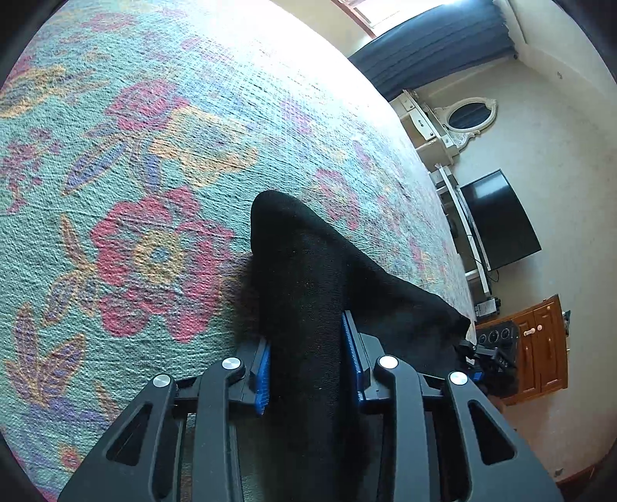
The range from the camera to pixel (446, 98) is 2.092 m.
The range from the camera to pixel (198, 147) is 0.126 m.
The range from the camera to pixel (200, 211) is 0.115 m.
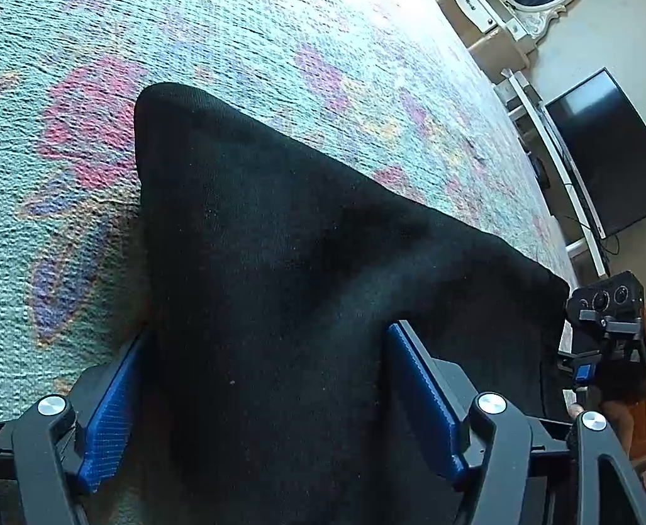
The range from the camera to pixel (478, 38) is 1.803 m.
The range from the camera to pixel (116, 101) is 0.135 m.
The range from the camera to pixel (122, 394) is 0.083 m.
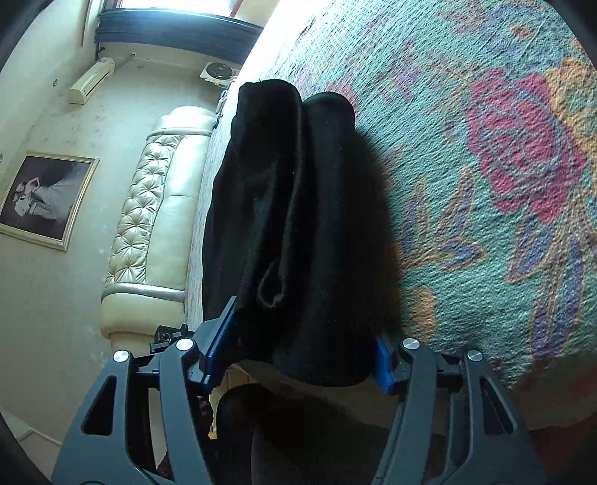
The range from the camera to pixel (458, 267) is 0.074 m.
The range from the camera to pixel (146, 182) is 1.284 m.
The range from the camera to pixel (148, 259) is 1.138 m.
